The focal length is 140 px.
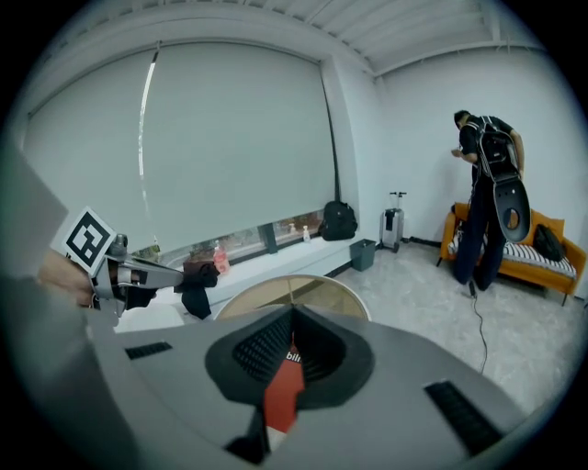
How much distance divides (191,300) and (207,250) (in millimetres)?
461

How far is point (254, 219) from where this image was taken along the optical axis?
108.3cm

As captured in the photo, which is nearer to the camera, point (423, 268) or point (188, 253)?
point (188, 253)

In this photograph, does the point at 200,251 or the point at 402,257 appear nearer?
the point at 200,251

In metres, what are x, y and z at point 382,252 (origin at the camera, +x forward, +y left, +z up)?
(1.699, -1.182, -0.229)

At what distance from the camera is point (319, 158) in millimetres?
1321

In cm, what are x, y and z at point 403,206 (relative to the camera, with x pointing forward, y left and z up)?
(173.9, -161.2, 44.9)

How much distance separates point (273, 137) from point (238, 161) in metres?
0.377

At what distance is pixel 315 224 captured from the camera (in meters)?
1.626

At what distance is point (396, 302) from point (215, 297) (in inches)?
53.58

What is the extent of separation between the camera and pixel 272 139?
1.018 meters

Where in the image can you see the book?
[283,396]

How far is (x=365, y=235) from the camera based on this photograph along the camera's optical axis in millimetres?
1536

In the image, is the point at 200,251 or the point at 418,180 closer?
the point at 200,251

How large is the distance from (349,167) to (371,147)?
0.466 meters

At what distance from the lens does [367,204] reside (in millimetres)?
1451

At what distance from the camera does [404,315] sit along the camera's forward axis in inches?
30.65

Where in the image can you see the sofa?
(544, 259)

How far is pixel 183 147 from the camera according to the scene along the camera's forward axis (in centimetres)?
68.4
